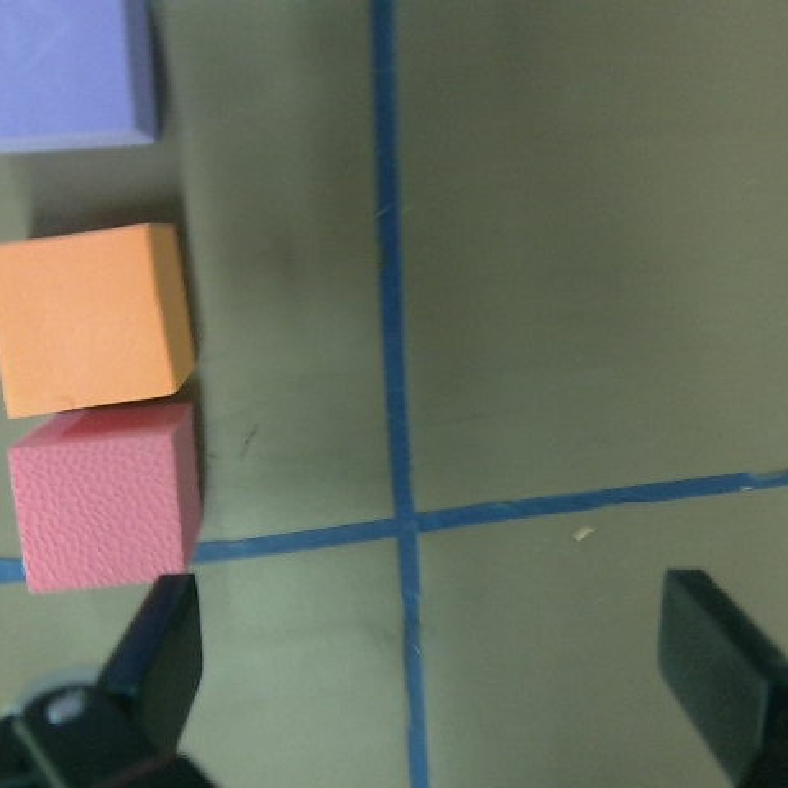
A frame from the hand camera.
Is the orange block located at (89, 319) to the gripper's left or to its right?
left

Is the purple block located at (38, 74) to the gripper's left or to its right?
left

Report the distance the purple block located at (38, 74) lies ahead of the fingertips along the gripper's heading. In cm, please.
around 11.2 cm

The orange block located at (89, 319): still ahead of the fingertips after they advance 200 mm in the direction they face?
nope

